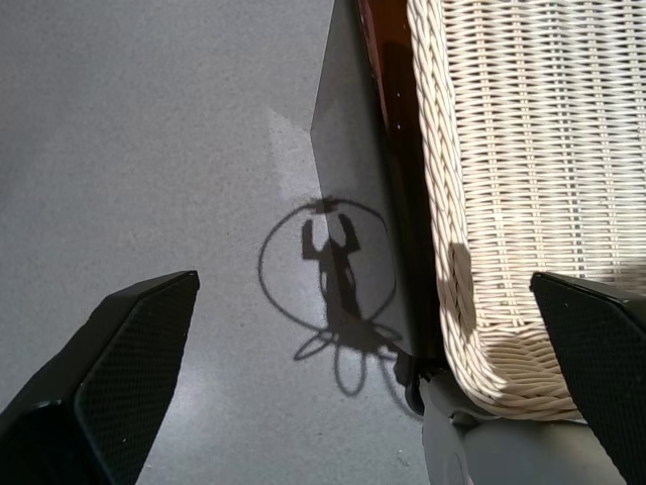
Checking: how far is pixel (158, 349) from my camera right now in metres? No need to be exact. About 0.09 m
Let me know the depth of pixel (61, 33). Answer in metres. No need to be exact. About 0.60 m
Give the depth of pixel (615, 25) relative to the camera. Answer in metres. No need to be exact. About 0.24 m
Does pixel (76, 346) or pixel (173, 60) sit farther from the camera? Pixel (173, 60)
